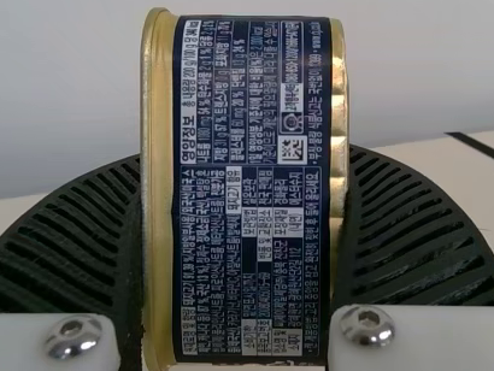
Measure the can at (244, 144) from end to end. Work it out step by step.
True size ≈ 7.7 cm
Opposite edges: (244, 17), (244, 363)
Apparent size = 363 - 17 = 346 px
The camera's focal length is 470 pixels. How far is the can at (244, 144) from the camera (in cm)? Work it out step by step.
Distance from the camera = focal length * true size / apparent size = 470 * 7.7 / 346 = 10.5 cm
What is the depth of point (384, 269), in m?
0.09
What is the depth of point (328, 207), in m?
0.10
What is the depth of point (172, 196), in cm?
10.2
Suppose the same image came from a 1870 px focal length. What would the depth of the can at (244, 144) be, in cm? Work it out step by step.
Distance from the camera = focal length * true size / apparent size = 1870 * 7.7 / 346 = 41.6 cm
